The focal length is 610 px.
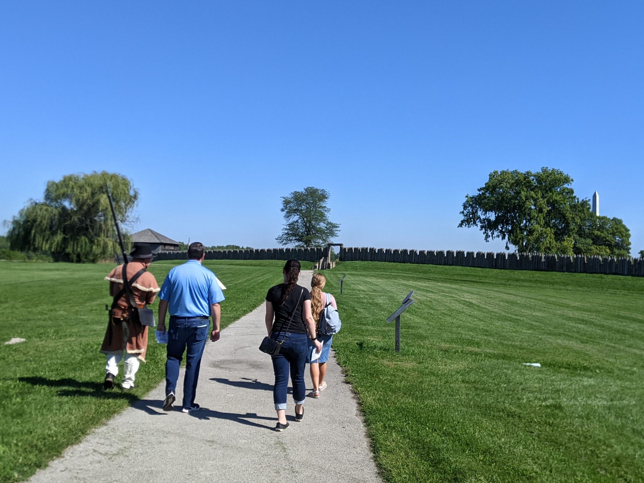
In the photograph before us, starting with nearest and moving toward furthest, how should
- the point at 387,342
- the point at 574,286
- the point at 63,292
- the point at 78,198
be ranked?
the point at 387,342, the point at 63,292, the point at 574,286, the point at 78,198

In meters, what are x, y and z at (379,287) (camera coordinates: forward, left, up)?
(33.56, -3.20, -2.52)

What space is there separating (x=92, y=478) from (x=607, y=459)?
204 inches

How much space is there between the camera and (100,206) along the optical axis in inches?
2337

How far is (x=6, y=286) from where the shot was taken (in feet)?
88.9

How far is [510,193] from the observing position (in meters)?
76.0

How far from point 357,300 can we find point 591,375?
13.0 meters

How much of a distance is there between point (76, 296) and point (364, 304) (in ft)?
36.4

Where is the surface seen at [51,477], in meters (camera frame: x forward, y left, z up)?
(5.28, 2.28, -2.00)

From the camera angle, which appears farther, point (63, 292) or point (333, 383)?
point (63, 292)

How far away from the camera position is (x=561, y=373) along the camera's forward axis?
39.7 feet

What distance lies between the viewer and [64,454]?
5.85m

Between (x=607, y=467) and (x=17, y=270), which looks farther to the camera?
(x=17, y=270)

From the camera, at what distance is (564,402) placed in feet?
29.9

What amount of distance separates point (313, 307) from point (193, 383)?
181 centimetres

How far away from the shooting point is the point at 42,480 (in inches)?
205

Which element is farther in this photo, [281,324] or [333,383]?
[333,383]

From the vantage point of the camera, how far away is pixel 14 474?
5246 mm

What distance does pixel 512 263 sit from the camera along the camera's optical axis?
60.1 m

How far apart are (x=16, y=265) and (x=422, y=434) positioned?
4364cm

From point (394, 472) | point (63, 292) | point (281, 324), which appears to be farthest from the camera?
point (63, 292)

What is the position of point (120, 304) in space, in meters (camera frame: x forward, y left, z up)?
(8.17, 2.65, -0.83)

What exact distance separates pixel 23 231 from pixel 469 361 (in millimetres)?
57257
